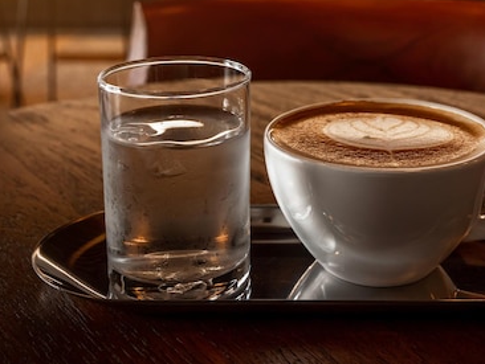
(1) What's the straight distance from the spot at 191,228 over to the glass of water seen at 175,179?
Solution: approximately 0.025 m
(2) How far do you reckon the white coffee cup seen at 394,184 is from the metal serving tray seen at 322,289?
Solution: approximately 0.068 m
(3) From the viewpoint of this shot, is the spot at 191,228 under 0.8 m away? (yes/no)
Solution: yes
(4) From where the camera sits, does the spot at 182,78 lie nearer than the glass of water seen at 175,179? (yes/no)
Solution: no
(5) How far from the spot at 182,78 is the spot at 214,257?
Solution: approximately 0.121 m
